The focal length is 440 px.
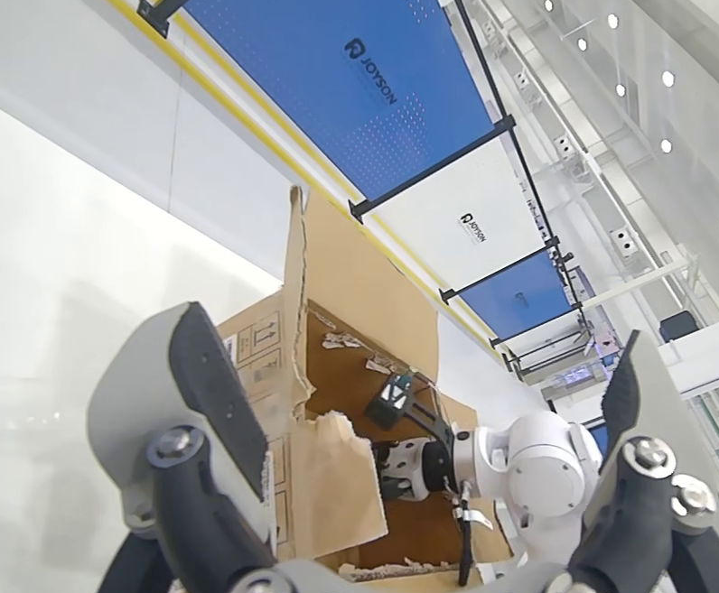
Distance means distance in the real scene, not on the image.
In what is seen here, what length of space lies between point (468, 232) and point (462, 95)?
1.194m

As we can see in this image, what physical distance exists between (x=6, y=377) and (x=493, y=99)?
265.9 centimetres

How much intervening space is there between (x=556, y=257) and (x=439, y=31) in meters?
2.382

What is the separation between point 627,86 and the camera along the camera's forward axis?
7984mm

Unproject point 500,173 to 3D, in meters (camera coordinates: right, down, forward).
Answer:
(0.952, -0.834, 2.849)

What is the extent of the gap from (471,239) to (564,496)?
3.194m

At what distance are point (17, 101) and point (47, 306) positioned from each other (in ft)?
3.743

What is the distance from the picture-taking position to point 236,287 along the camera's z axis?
2.009 feet

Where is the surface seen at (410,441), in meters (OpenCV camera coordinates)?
(0.059, 0.170, 0.493)

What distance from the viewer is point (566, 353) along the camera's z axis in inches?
222.95

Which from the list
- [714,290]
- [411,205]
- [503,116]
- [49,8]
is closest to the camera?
[49,8]

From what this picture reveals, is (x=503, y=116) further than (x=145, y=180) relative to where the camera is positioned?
Yes

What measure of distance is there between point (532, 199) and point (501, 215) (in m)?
0.251

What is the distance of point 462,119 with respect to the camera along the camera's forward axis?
8.147ft

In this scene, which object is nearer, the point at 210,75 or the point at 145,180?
the point at 145,180

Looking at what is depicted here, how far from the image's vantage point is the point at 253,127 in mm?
2236

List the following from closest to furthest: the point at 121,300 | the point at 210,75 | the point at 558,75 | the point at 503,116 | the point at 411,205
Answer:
the point at 121,300 → the point at 210,75 → the point at 503,116 → the point at 411,205 → the point at 558,75

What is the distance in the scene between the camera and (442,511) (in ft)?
1.704

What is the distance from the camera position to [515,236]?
344.1 cm

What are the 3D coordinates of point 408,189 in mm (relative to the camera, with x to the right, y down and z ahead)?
(334, -714, 2904)

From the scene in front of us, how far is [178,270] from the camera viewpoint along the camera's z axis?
0.537 metres

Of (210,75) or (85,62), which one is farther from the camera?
(210,75)

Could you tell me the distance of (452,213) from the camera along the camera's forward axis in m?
3.135
